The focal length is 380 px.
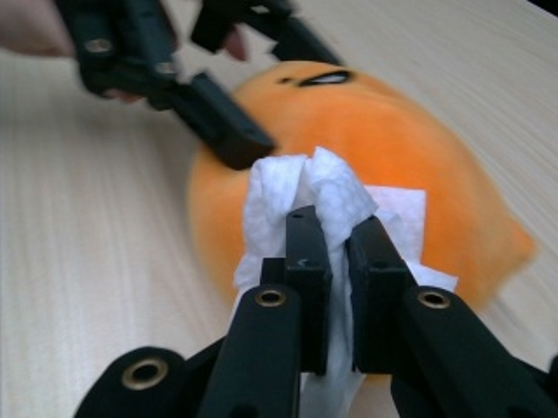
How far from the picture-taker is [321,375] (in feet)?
0.26

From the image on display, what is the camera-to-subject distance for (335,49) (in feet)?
1.18

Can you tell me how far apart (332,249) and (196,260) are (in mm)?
128

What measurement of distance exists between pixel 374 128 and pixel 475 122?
0.23 meters

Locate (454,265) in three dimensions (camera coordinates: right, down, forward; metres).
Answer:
(0.052, 0.017, 0.111)

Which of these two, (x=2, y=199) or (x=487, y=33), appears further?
(x=487, y=33)

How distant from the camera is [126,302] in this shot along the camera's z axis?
18.5cm

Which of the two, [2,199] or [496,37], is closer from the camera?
[2,199]

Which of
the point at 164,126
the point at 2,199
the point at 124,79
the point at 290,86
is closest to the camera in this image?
the point at 124,79

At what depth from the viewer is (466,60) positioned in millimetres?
365

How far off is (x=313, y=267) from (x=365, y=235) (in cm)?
1.9

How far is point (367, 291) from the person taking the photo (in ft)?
0.24

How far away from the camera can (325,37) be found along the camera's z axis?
373 millimetres

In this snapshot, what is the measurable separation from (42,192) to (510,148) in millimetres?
321

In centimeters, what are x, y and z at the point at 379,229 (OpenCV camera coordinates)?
(2.4, 0.5, 8.9)

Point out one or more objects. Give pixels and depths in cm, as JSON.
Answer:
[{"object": "tissue", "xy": [314, 197], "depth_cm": 10.0}, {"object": "plush toy", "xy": [408, 148], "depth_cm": 11.1}]

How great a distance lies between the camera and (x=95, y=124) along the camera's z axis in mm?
268

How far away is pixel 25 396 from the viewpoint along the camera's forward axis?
0.515 feet
